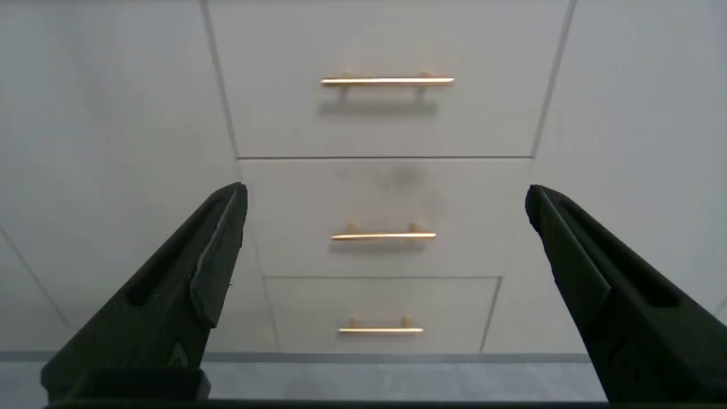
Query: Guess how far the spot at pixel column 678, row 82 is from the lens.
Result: The spot at pixel column 678, row 82 sits about 424 millimetres away.
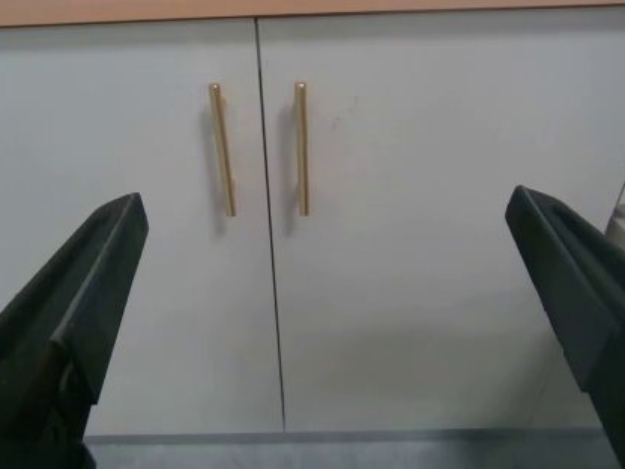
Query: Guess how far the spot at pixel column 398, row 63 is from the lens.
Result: The spot at pixel column 398, row 63 sits about 443 millimetres away.
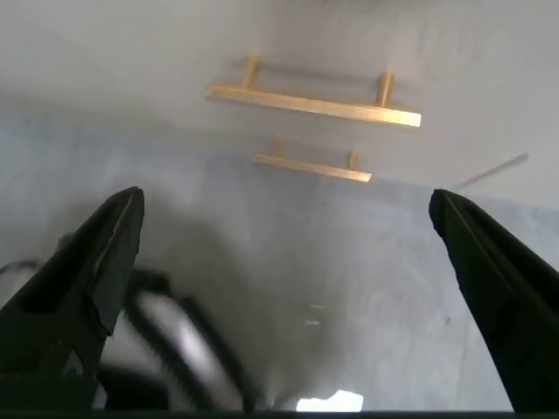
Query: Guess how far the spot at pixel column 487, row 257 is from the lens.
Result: The spot at pixel column 487, row 257 sits about 101 millimetres away.
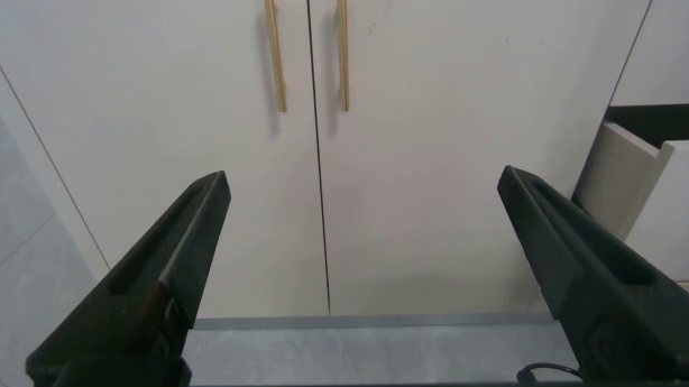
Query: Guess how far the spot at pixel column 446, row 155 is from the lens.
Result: The spot at pixel column 446, row 155 sits about 513 millimetres away.
